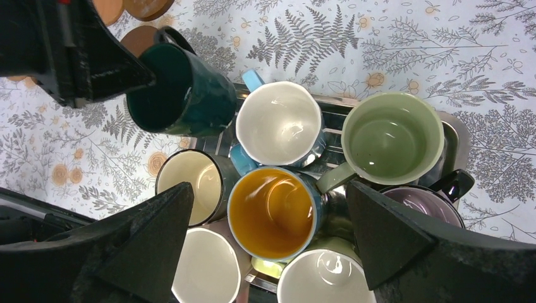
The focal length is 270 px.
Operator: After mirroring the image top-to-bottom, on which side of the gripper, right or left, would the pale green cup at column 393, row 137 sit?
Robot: right
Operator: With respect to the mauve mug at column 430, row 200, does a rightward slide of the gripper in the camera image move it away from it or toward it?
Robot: toward it
